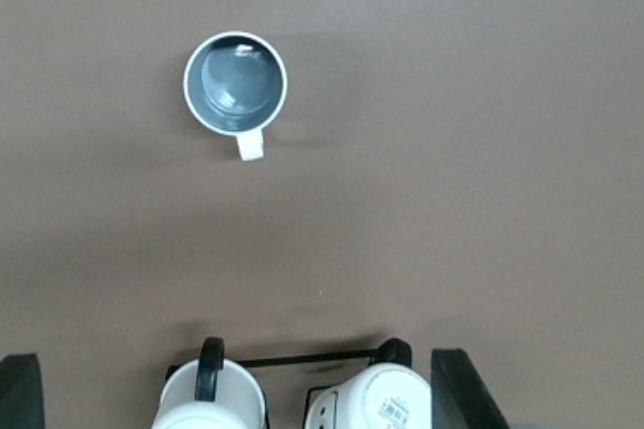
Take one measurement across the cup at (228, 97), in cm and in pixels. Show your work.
Physical span ≈ 9.3 cm
Opposite edges: (215, 132), (253, 36)
Span in the image = sqrt((253 - 215)^2 + (132 - 36)^2) = 103 px
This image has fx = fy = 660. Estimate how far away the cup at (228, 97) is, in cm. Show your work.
Distance = focal length * physical span / span in the image = 660 * 9.3 / 103 = 59.6 cm
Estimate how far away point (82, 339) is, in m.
0.655
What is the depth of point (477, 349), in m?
0.655
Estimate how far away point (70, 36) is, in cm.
61.5
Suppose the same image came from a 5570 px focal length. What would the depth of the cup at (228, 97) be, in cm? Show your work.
Distance = focal length * physical span / span in the image = 5570 * 9.3 / 103 = 502.9 cm
